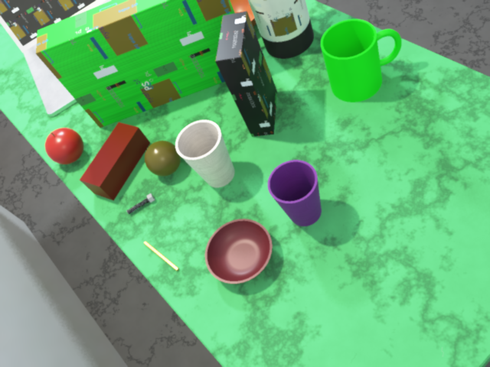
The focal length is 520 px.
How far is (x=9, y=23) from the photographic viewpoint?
3.644 ft

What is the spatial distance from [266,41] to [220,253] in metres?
0.381

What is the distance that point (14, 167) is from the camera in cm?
203.4

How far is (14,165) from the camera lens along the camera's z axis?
6.693ft

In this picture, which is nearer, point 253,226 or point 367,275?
point 367,275

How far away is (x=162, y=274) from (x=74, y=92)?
351mm

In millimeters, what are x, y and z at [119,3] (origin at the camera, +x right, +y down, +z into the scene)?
(-193, -277, 799)

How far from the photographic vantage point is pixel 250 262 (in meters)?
0.709

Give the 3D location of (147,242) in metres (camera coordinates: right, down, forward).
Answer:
(-0.146, 0.089, 0.778)

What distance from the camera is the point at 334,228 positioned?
2.305ft

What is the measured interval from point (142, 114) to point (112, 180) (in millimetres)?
159

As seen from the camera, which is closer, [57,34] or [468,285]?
[468,285]

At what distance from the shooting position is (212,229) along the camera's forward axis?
0.760 meters

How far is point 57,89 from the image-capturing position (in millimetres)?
1027

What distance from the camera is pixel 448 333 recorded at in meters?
0.591

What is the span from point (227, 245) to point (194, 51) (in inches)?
12.98

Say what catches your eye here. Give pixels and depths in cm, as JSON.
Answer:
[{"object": "block", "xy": [115, 160], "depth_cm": 83.0}, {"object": "mug", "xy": [360, 68], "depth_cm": 74.5}]

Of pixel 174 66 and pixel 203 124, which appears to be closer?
pixel 203 124
